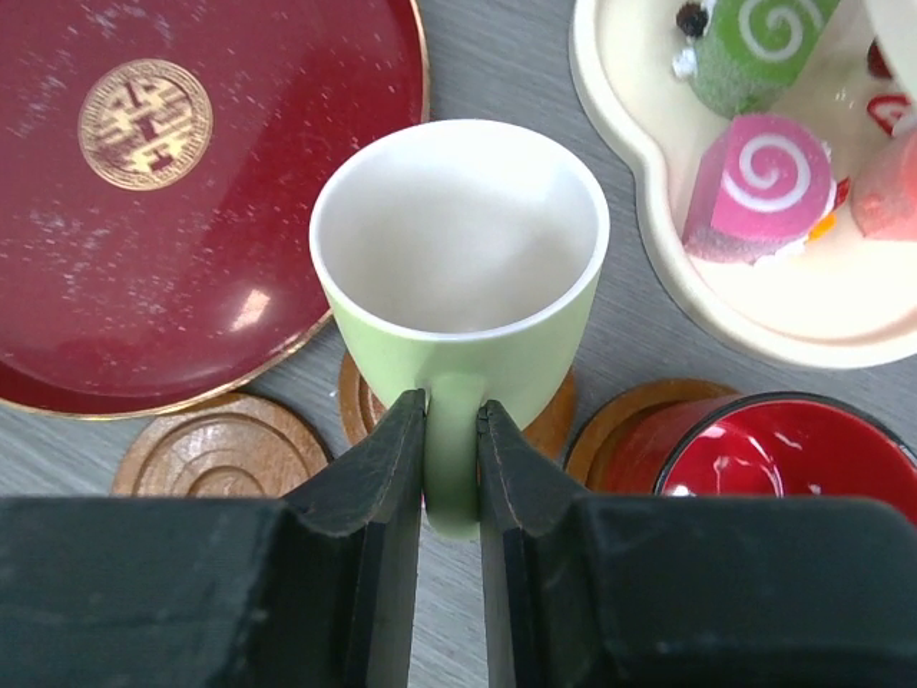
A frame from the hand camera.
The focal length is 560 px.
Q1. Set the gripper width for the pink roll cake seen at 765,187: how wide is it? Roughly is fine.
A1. around 6 centimeters

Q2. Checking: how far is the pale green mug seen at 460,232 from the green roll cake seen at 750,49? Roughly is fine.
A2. around 16 centimeters

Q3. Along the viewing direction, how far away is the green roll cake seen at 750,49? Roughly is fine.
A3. around 24 centimeters

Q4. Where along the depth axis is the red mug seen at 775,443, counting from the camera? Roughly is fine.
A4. around 23 centimeters

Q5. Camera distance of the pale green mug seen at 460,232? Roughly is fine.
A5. around 20 centimeters

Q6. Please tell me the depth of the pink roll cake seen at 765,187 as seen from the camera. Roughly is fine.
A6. around 23 centimeters

